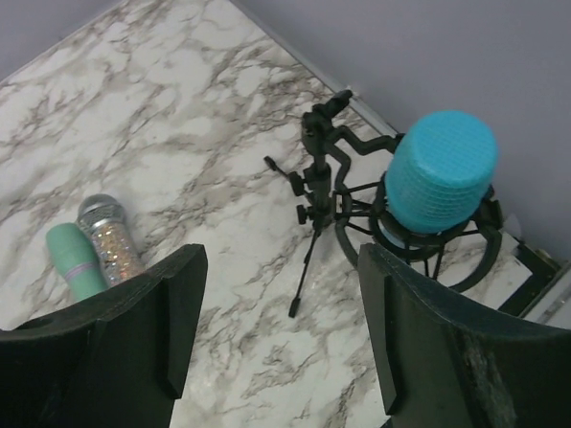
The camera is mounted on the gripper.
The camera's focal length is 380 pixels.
**How far forward until the jaws are level with the teal microphone at (x=70, y=248)? (Unit: inches)**
6.4 in.

**whats the distance gripper tips -> the blue microphone at (x=439, y=176)
(Unit: inches)**
2.8 in.

**Side offset from my fingertips to the glitter microphone at (x=100, y=212)? (Unit: inches)**
8.9 in left.

**my fingertips and the small tripod stand at (x=319, y=133): how far apart? (Unit: inches)**
4.5 in.

**Is the teal microphone at (x=70, y=248) right of the gripper or left of it?**
Left.

